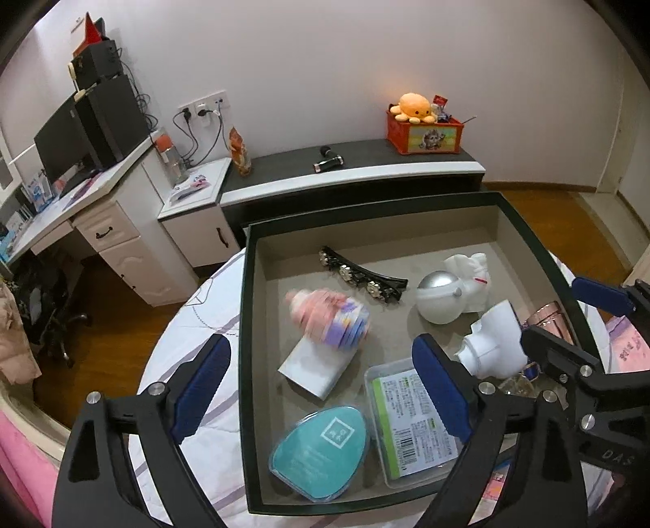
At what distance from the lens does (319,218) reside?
0.232 meters

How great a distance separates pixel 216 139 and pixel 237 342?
1.146m

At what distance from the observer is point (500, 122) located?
101.9 cm

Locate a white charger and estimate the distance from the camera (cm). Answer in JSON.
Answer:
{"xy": [315, 368], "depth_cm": 16.8}

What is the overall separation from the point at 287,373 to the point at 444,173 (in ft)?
3.362

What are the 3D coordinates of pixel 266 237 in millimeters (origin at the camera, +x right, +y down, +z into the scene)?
(-49, -28, 234)

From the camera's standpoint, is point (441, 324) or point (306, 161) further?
point (306, 161)

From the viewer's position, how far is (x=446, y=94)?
0.934 metres

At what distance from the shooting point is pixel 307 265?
0.254 meters

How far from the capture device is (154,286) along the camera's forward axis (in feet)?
3.300

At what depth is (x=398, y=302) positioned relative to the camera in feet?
0.711

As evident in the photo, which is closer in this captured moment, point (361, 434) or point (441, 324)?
point (361, 434)

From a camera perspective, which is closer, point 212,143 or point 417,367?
point 417,367

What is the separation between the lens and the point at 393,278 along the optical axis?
22.0 centimetres

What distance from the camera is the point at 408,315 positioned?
207mm

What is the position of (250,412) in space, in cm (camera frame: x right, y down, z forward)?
(-4.2, 9.0, 13.3)

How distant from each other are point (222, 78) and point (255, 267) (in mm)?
1081

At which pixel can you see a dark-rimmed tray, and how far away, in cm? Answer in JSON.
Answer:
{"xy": [245, 324], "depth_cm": 17.0}

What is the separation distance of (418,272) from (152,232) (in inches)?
39.83
